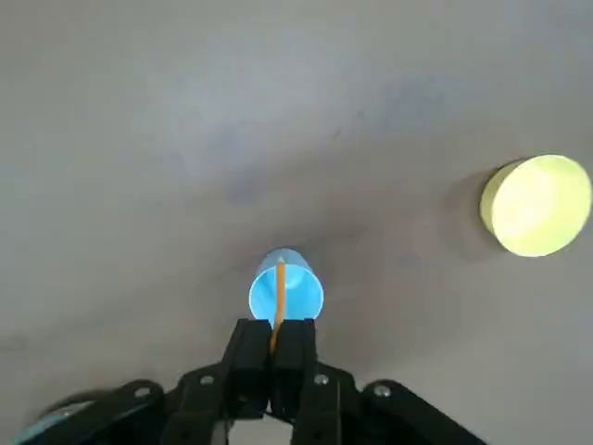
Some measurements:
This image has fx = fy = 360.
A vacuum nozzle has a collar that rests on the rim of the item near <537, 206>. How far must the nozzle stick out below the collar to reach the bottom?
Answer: 0.043 metres
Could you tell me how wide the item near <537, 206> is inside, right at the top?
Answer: 0.111 metres
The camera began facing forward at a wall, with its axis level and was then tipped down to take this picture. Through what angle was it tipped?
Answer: 76 deg
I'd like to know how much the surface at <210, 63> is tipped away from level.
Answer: 0 deg
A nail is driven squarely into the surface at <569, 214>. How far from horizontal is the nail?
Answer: 21 deg
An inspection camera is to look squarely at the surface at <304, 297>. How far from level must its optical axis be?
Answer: 8 deg
